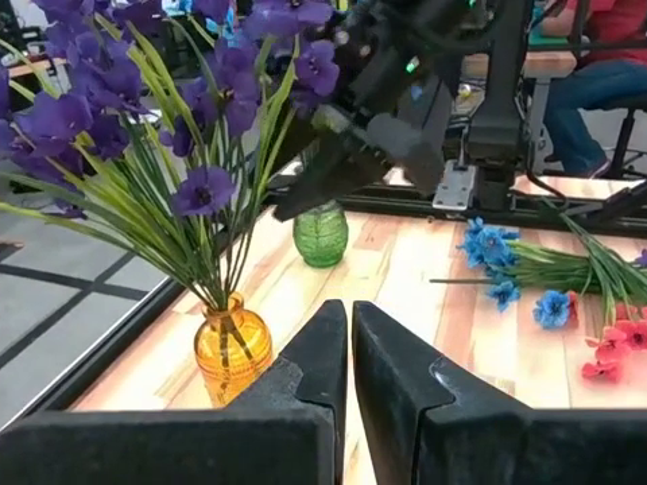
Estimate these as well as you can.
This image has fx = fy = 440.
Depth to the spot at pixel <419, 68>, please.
about 29.4 cm
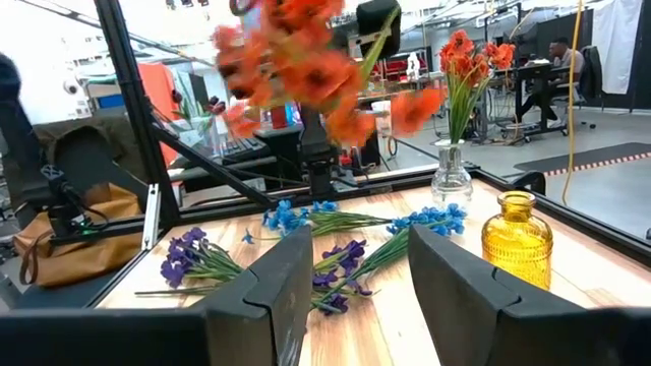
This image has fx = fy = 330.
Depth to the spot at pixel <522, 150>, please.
about 371.1 cm
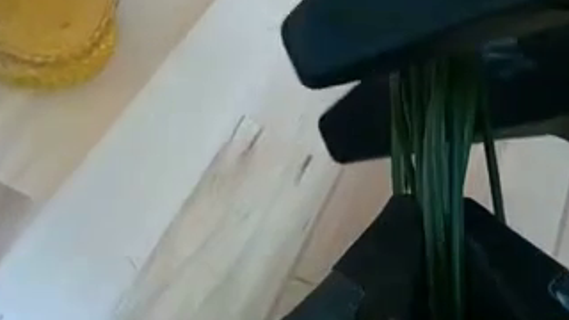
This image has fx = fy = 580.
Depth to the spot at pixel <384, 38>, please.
about 8.1 cm
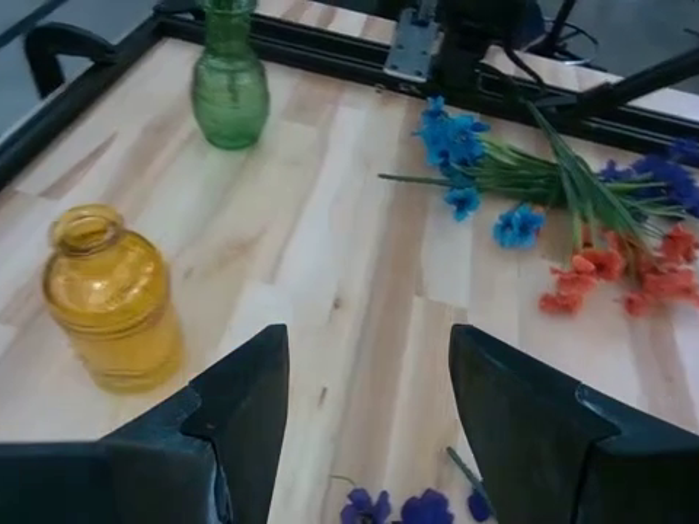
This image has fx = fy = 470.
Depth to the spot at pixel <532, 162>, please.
about 48.6 cm
